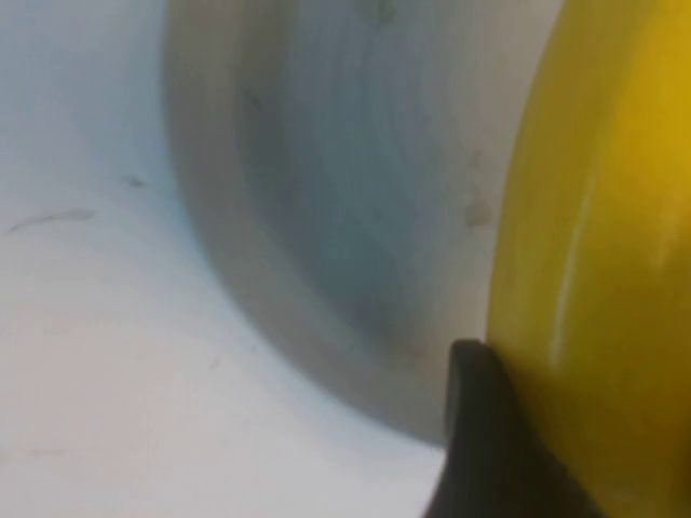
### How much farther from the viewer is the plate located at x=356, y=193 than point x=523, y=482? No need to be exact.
5 in.

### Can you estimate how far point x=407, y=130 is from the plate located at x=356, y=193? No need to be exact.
1 in.

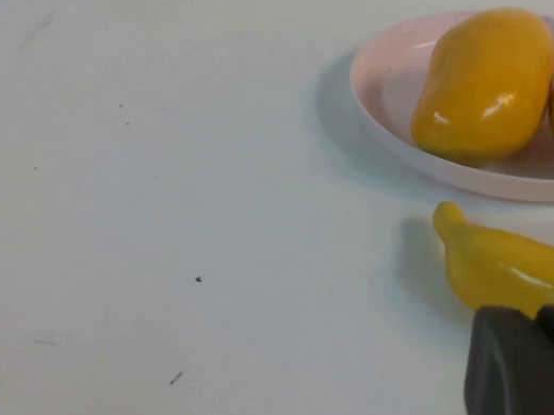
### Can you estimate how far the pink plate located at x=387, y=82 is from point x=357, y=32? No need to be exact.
3 in.

